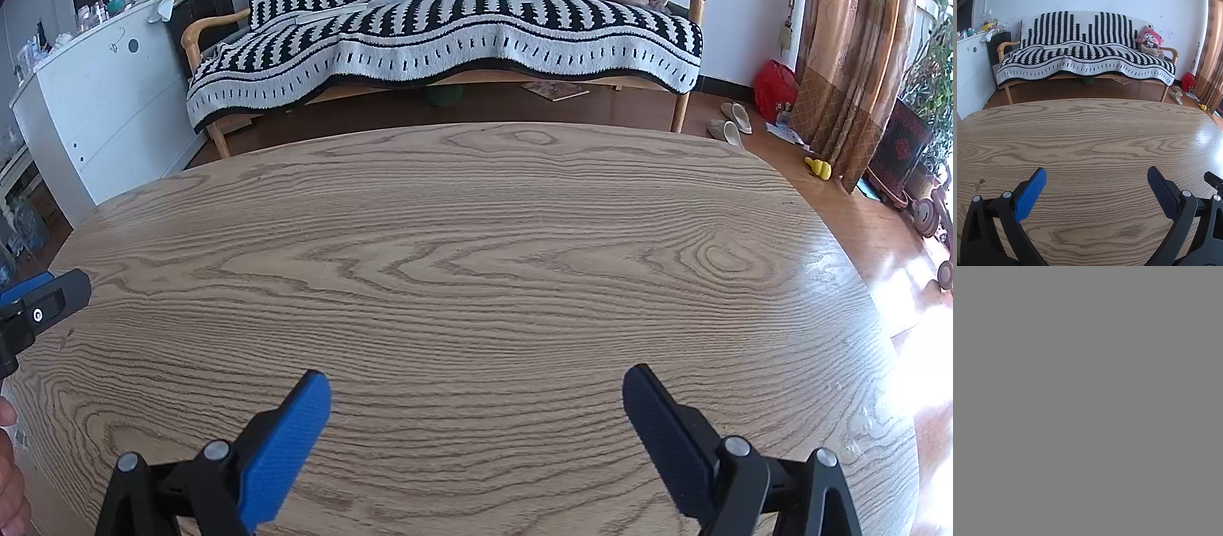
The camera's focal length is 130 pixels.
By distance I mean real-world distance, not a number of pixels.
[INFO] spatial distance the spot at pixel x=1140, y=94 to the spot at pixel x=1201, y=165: 52 inches
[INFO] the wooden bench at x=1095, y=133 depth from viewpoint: 12 inches
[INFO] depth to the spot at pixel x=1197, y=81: 57 inches
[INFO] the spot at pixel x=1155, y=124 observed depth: 13 inches
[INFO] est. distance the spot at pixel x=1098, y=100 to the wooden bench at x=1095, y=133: 6 inches
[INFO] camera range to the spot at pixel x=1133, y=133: 12 inches
